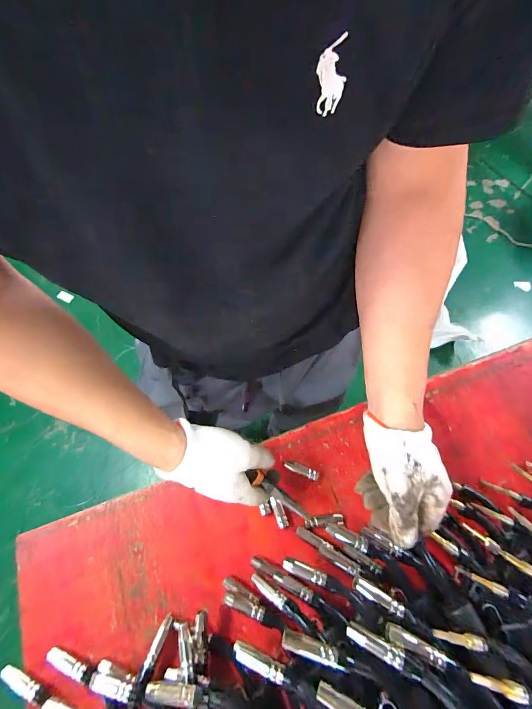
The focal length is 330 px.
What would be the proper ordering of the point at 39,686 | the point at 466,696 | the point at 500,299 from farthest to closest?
the point at 500,299 > the point at 39,686 > the point at 466,696

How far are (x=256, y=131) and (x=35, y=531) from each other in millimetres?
607

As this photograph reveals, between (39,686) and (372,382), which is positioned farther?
(39,686)

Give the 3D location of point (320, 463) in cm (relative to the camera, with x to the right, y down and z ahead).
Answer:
(8.4, 16.8, 51.4)

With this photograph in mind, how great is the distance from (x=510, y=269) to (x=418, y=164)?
1737 millimetres

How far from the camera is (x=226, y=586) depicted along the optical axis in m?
0.444

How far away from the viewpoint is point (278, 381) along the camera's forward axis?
1.502 feet

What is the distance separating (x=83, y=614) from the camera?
44.5 centimetres

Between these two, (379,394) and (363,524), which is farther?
(363,524)

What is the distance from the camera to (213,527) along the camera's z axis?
481 mm

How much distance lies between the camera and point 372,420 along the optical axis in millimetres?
365

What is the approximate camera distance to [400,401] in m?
0.337

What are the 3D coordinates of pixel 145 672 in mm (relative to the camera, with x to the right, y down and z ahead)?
(-144, 379, 397)

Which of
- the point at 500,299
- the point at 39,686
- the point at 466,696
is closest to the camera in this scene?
the point at 466,696

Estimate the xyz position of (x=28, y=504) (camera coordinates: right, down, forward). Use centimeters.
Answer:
(-87.2, 55.3, 122.4)

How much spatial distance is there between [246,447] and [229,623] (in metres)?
0.251

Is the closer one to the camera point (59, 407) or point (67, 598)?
point (59, 407)

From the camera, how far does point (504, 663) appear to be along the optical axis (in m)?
0.336

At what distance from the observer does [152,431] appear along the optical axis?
33.5 cm

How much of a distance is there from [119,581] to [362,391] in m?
0.449

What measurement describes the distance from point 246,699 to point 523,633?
314 millimetres

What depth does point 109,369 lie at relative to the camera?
13.67 inches

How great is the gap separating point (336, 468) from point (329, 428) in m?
0.060
